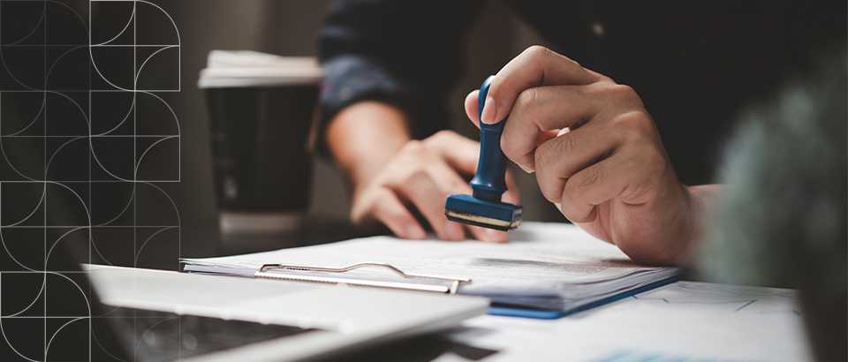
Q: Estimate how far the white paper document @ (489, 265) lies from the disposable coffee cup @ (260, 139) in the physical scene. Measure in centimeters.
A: Roughly 26.1 cm.
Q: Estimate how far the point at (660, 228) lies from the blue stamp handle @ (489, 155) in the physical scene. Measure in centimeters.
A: Roughly 10.9 cm.
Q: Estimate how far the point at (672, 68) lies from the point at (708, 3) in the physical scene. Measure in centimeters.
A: Roughly 7.0 cm.
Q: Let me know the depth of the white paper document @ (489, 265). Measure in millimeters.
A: Roughly 380 mm.
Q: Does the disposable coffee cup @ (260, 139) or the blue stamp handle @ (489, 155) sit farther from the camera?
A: The disposable coffee cup.
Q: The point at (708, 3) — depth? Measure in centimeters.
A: Roughly 63.6 cm.
